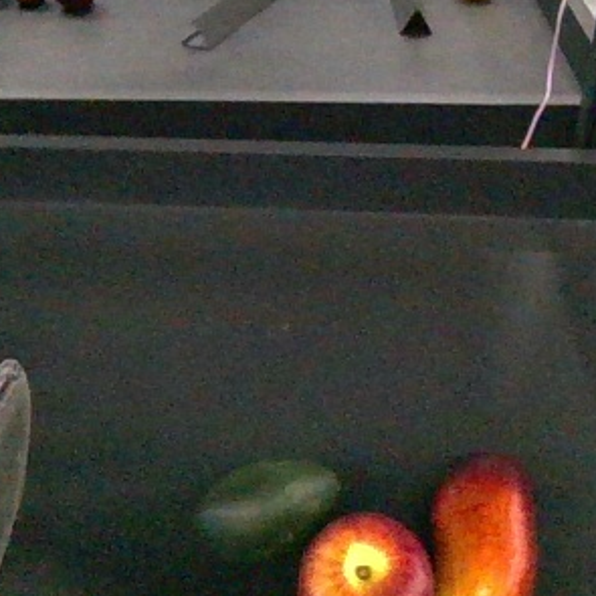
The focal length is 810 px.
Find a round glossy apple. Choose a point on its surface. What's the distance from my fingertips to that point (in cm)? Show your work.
Where the fingertips would meet: pixel (356, 396), depth ≈ 10.0 cm
Round glossy apple: pixel (364, 594), depth ≈ 43.9 cm
Ahead = object depth - fingertip depth = 43.9 - 10.0 = 33.9 cm
Right of the fingertips ≈ 3.1 cm
Down from the fingertips ≈ 18.5 cm
Total distance = sqrt(ahead^2 + right^2 + down^2) = sqrt(33.9^2 + 3.1^2 + 18.5^2) = 38.7 cm
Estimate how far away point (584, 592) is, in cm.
48.1
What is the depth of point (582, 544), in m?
0.51
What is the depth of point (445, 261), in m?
0.79
